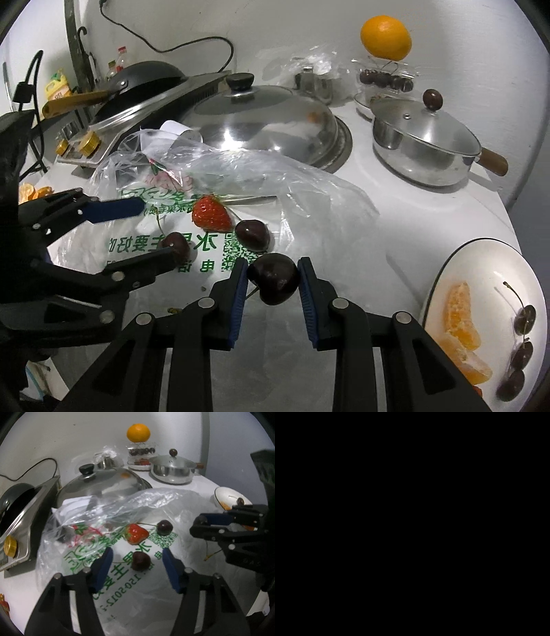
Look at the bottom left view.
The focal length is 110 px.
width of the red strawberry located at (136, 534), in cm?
3.2 centimeters.
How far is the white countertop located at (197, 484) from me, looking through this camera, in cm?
30.8 centimeters.
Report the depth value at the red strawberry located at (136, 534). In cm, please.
15.7 centimeters.
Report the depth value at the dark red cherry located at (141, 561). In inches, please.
5.1 inches.
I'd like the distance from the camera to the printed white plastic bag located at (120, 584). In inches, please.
5.0 inches.
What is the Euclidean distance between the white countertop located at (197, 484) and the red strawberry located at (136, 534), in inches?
11.9 inches.
